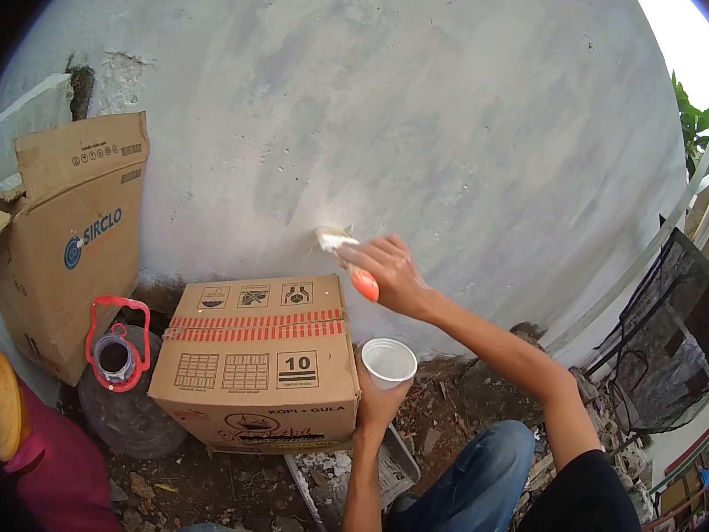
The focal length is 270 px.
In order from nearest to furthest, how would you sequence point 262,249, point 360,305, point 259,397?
1. point 259,397
2. point 262,249
3. point 360,305

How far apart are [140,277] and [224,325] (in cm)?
32.5

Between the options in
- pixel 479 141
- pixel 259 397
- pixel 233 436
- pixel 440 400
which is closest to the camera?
pixel 259 397

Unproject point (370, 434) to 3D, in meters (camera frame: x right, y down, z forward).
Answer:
(0.020, 0.244, 0.338)

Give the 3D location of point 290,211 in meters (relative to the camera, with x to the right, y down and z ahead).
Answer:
(-0.107, -0.089, 0.435)

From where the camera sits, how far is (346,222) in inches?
18.06

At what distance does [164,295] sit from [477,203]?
2.288 feet

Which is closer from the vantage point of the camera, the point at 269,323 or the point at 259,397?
the point at 259,397

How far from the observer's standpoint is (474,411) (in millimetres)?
769

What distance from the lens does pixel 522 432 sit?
0.997ft

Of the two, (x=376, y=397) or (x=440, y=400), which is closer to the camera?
(x=376, y=397)

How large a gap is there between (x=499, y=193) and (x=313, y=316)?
39.9 centimetres

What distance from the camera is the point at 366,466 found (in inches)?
12.21

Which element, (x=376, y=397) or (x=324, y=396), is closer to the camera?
(x=324, y=396)

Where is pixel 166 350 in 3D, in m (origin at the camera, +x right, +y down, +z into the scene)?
(-0.270, 0.118, 0.305)

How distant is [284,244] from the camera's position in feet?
1.559

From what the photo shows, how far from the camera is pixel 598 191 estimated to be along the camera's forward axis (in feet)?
1.532

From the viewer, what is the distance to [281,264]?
496 millimetres

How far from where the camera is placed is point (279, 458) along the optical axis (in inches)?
18.46

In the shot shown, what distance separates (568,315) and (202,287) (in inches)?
47.39

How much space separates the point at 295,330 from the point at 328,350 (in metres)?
0.054

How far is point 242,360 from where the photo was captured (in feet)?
1.012

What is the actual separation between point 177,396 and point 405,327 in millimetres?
559
